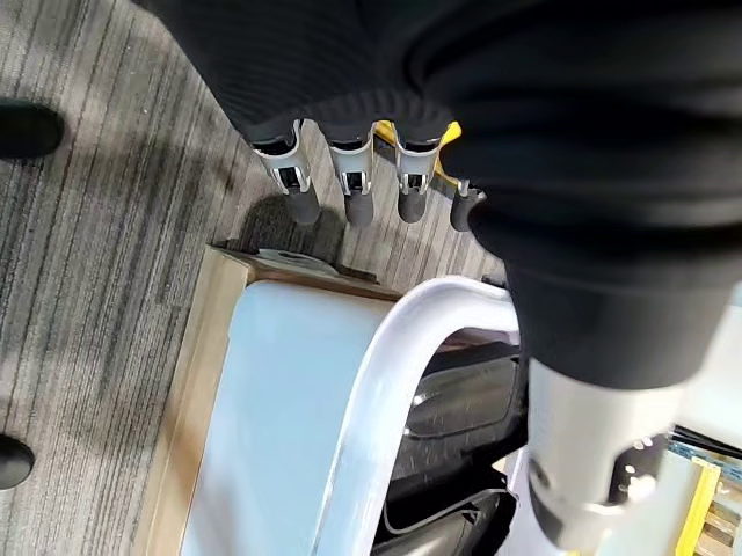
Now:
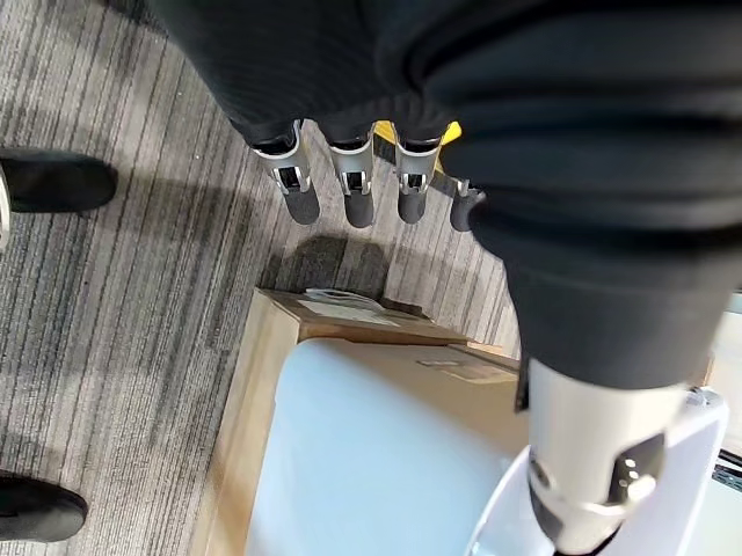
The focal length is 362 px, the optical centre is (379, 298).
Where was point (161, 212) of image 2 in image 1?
[108, 164]
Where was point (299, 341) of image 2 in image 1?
[250, 282]
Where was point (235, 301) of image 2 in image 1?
[186, 258]
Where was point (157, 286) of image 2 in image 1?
[104, 238]
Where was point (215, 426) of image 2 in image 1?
[166, 381]
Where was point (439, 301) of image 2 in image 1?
[393, 270]
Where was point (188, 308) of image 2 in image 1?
[137, 262]
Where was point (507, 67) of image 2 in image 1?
on the gripper
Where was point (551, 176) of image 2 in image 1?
on the gripper
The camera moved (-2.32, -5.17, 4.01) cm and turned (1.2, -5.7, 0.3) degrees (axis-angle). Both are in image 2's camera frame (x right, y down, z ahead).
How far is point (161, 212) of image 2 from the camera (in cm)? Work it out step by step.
In image 1: (108, 164)
Lens distortion: small
Corrected for the turn = (108, 164) rotated by (-1.2, 5.7, -0.3) degrees = (161, 182)
Shift in y = 182 - 212 = -30 px
Pixels from centre = 182 - 298 = -116 px
Depth = (focal length * move down - pixels from centre * move ahead) / shift = (362 * (-5.17) - (-116) * 4.01) / (-30) = (-1871.54 - (-465.16)) / (-30) = -1406.38 / (-30) = 46.9 cm
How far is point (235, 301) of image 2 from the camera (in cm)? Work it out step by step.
In image 1: (186, 258)
Lens distortion: small
Corrected for the turn = (186, 258) rotated by (-1.2, 5.7, -0.3) degrees = (230, 268)
Shift in y = 268 - 301 = -33 px
Pixels from centre = 268 - 298 = -30 px
Depth = (focal length * move down - pixels from centre * move ahead) / shift = (362 * (-5.17) - (-30) * 4.01) / (-33) = (-1871.54 - (-120.3)) / (-33) = -1751.24 / (-33) = 53.1 cm
